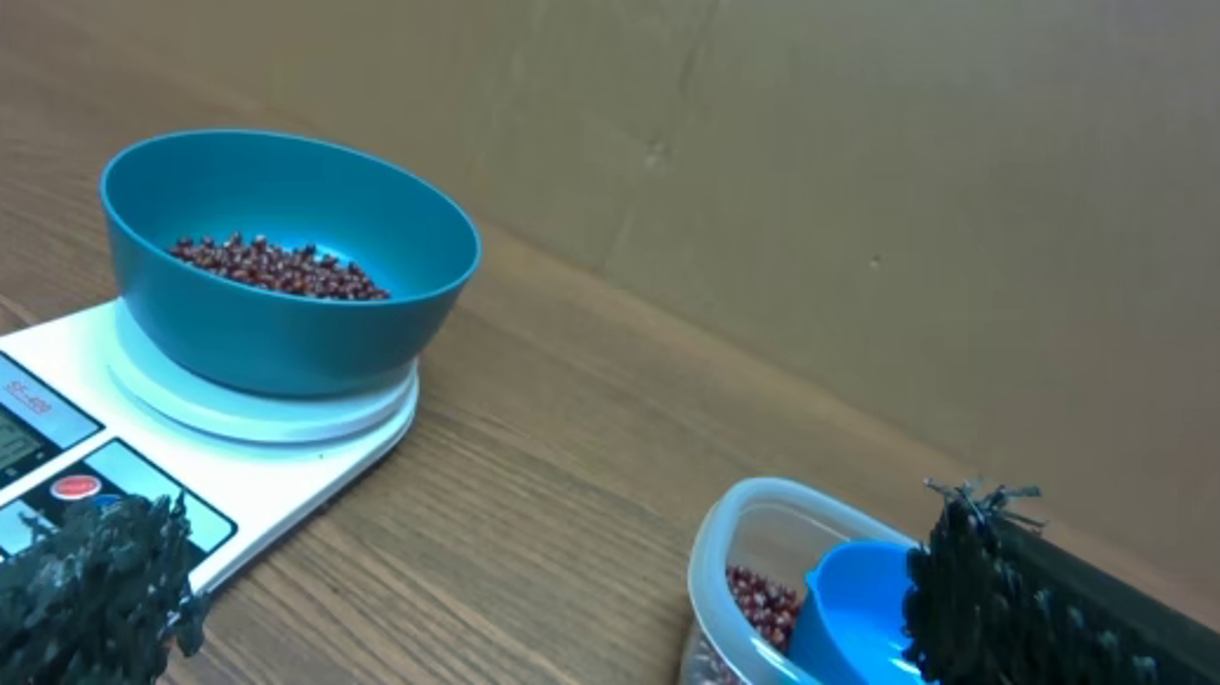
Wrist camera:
Operator: Would panning the wrist camera slightly left bring the white scale at (x=57, y=417) nearer the image centre?
Robot: Yes.
Operator: Which vertical rule-of-thirds line is the white scale at (x=57, y=417) farther from: left or right?
Robot: Right.
